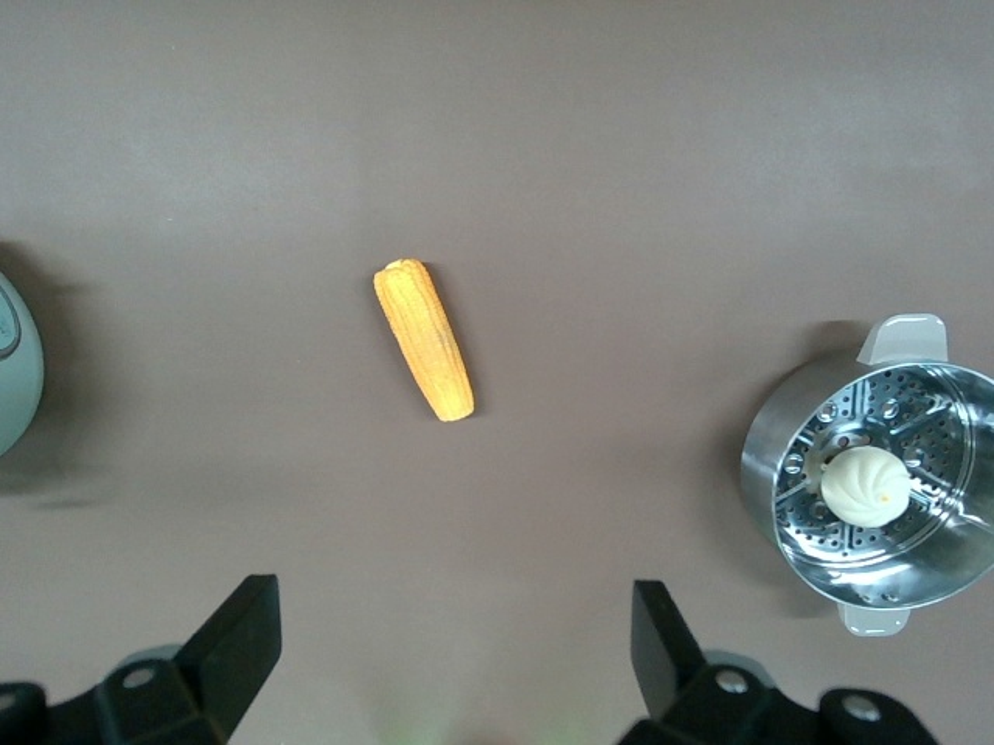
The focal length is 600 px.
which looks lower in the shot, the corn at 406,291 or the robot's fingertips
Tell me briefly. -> In the shot, the robot's fingertips appear lower than the corn at 406,291.
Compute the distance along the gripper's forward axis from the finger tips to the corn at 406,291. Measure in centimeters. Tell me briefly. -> The gripper's remaining advance to be level with the corn at 406,291 is 37.8 centimeters.
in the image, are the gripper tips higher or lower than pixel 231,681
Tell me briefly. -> The gripper tips are higher in the image.
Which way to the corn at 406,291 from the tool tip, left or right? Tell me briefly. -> Horizontally, the corn at 406,291 is offset from the gripper to the left.
